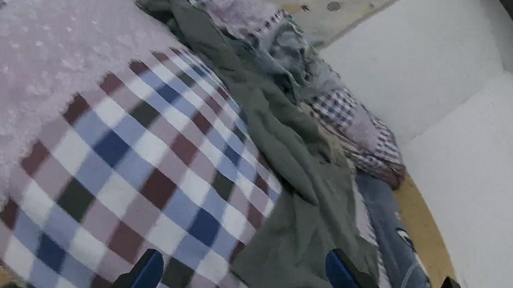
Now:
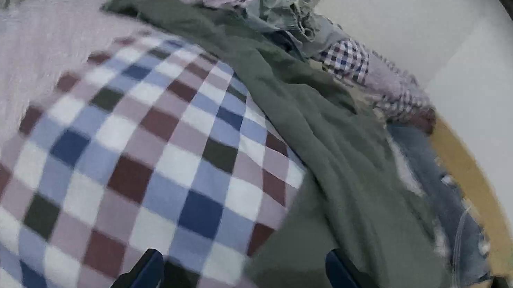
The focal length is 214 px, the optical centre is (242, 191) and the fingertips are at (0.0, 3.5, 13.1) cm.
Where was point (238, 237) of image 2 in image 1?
[226, 249]
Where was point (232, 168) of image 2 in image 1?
[229, 198]
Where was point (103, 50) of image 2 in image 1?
[141, 59]
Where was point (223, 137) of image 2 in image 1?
[226, 172]
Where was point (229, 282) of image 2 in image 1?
[215, 281]
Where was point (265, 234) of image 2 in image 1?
[244, 250]
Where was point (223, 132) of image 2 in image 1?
[227, 167]
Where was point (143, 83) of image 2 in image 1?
[173, 107]
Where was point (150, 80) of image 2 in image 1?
[178, 105]
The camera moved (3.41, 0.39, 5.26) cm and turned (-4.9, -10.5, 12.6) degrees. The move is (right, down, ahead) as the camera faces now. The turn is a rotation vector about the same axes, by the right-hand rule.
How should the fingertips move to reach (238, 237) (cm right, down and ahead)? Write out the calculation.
Match in image 1: (226, 249)
Lens distortion: small
Without the rotation = (226, 249) rotated by (4.9, 10.5, -12.6) degrees = (276, 228)
Disparity in x = 276 − 238 = 38 px
Pixels from centre = 276 − 242 = 34 px
Depth = (focal length × move right − pixels from centre × move ahead) ÷ disparity = (214 × 3.41 − 34 × 5.26) ÷ 38 = (729.74 − 178.84) ÷ 38 = 550.9 ÷ 38 = 14.5 cm
Right of the camera = (x − centre x) × depth ÷ focal length = (238 − 242) × 14.5 ÷ 214 = -0.3 cm
Down from the camera = (y − centre y) × depth ÷ focal length = (237 − 191) × 14.5 ÷ 214 = 3.1 cm
Offset = (right, down, depth) − fingertips = (-0.3, 3.1, 14.5) − (0.0, 3.5, 13.1) = (-0.3, -0.4, 1.4) cm
Would closing now pinch that exact spot? maybe
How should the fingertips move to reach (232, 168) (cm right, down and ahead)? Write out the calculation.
Match in image 1: (229, 198)
Lens distortion: small
Without the rotation = (229, 198) rotated by (4.9, 10.5, -12.6) degrees = (268, 178)
Disparity in x = 268 − 232 = 36 px
Pixels from centre = 268 − 242 = 26 px
Depth = (focal length × move right − pixels from centre × move ahead) ÷ disparity = (214 × 3.41 − 26 × 5.26) ÷ 36 = (729.74 − 136.76) ÷ 36 = 592.98 ÷ 36 = 16.5 cm
Right of the camera = (x − centre x) × depth ÷ focal length = (232 − 242) × 16.5 ÷ 214 = -0.8 cm
Down from the camera = (y − centre y) × depth ÷ focal length = (168 − 191) × 16.5 ÷ 214 = -1.8 cm
Offset = (right, down, depth) − fingertips = (-0.8, -1.8, 16.5) − (0.0, 3.5, 13.1) = (-0.8, -5.3, 3.4) cm
Would closing now pinch that exact spot? no
